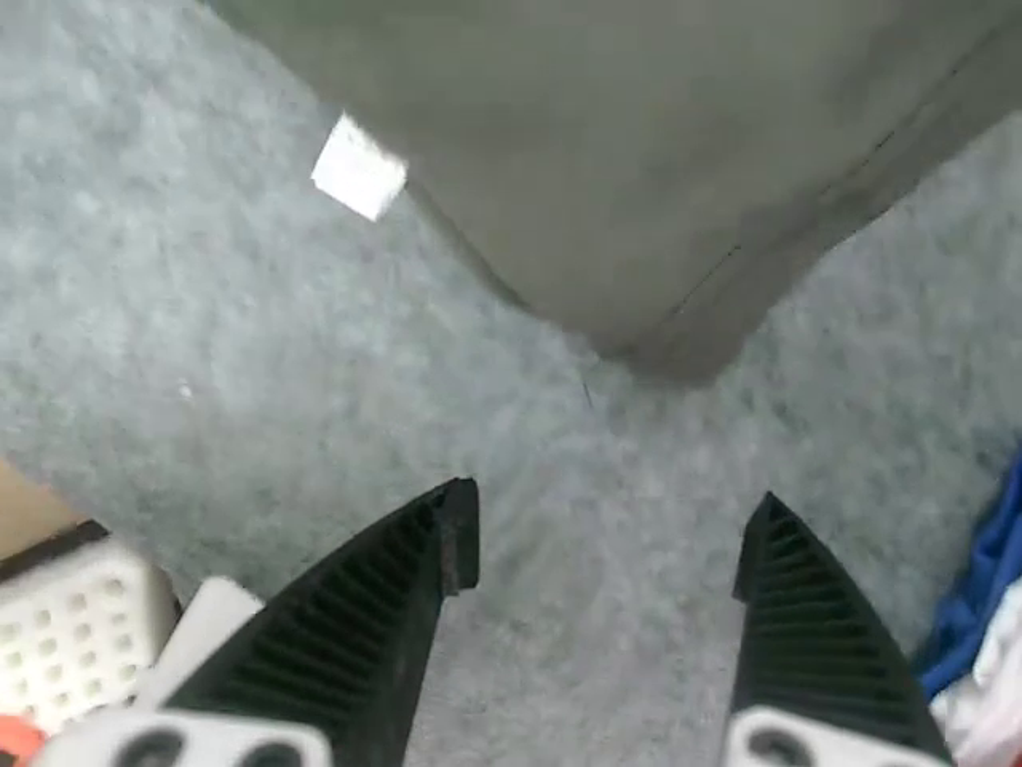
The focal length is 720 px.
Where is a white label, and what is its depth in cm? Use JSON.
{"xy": [360, 165], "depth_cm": 14.7}
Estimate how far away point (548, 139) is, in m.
0.145
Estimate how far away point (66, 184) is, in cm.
14.8
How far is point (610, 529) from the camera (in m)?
0.181
